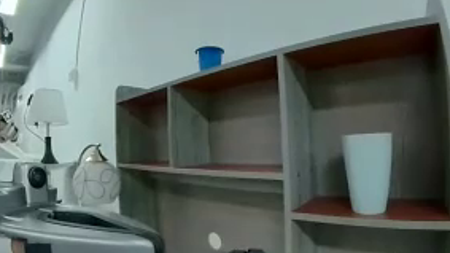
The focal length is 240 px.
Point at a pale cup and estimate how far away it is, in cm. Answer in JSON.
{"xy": [369, 172], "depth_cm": 33.5}
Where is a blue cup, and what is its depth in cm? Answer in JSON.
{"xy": [209, 58], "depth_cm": 56.8}
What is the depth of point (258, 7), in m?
0.58
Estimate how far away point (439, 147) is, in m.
0.36
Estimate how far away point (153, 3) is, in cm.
86.8
